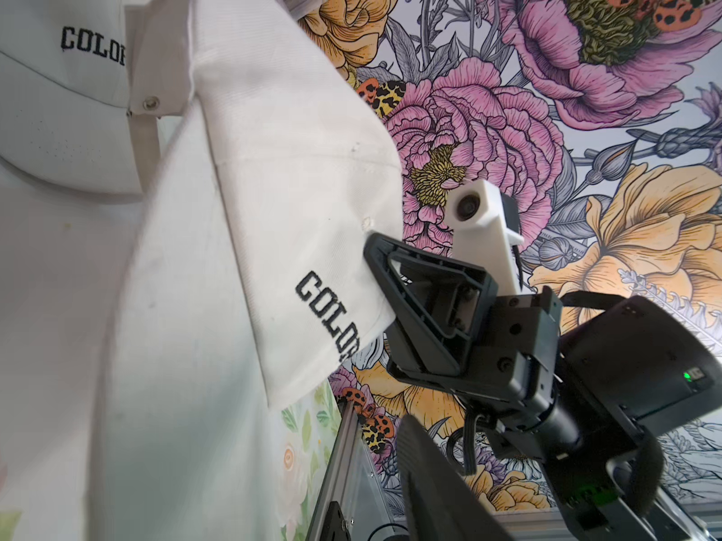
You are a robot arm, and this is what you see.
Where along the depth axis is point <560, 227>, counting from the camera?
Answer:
around 55.3cm
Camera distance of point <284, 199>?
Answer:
around 12.9cm
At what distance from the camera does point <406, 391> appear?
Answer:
around 65.0cm
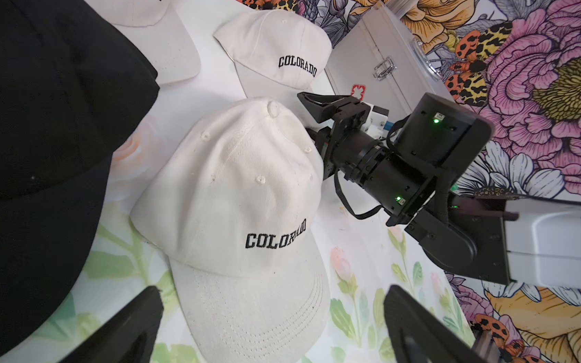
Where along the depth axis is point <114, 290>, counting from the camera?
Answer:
around 17.4cm
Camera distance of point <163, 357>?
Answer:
around 17.9cm
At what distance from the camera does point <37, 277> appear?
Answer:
around 13.1cm
